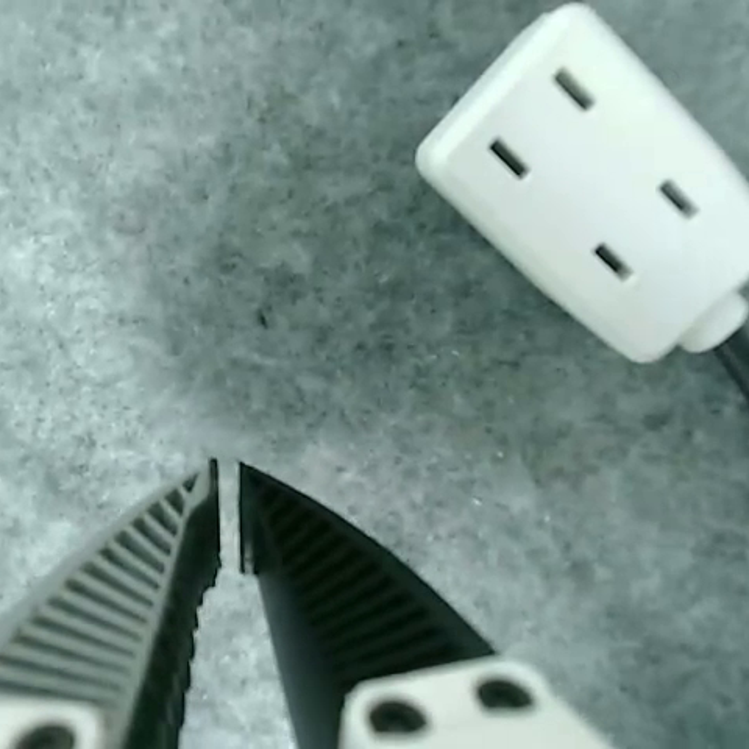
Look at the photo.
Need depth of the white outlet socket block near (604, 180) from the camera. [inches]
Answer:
around 4.0 in
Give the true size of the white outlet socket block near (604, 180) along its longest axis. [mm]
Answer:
around 56 mm
